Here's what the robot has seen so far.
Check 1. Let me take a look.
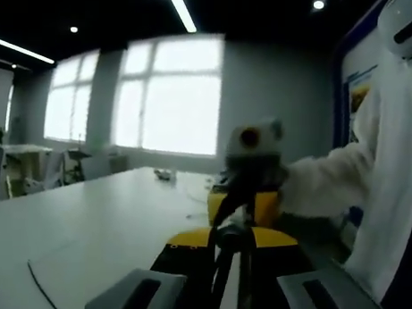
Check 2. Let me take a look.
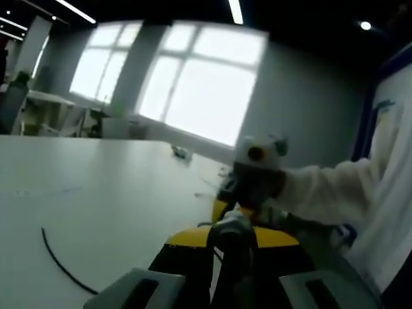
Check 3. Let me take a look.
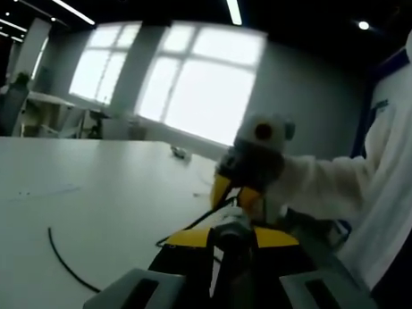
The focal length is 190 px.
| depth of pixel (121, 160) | 1.1 m. |
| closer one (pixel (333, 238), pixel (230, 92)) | Pixel (333, 238). |
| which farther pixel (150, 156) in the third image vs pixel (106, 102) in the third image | Pixel (106, 102) in the third image. |
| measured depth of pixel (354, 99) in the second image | 1.9 m. |
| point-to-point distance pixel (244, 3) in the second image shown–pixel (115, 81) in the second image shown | 2.4 m. |
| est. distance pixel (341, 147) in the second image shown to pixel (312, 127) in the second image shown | 0.5 m. |
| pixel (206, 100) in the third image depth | 2.5 m. |
